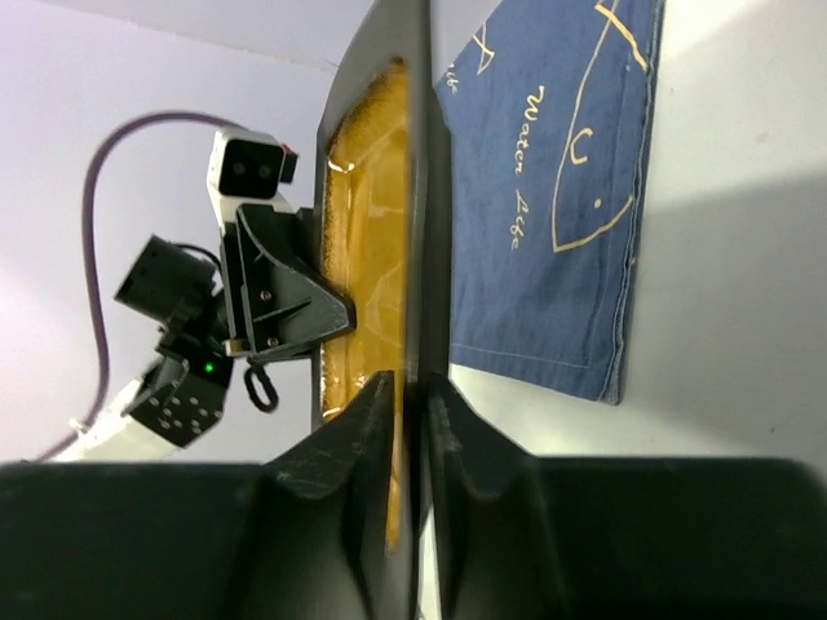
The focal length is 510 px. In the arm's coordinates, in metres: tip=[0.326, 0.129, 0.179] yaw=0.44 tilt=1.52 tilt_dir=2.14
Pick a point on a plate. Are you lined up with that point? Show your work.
Plate: pixel (367, 234)
Going straight down, the gripper lands at: (824, 444)
Offset right in the image ≈ -0.055 m
Offset up in the image ≈ 0.101 m
Image right, in the arm's axes = (cos(yaw), sin(yaw)) = (cos(0.44), sin(0.44)) = (0.905, 0.426)
Image up, in the arm's axes = (-sin(yaw), cos(yaw)) = (-0.426, 0.905)
Move = offset right × image right + offset up × image up = -0.055 × (0.905, 0.426) + 0.101 × (-0.426, 0.905) = (-0.093, 0.068) m
Target = tip + move = (0.326, 0.129) + (-0.093, 0.068) = (0.233, 0.197) m
Distance to move = √((-0.093)² + 0.068²) = 0.115 m
Lined up (within 0.02 m)? 0.115 ≥ 0.02, so no
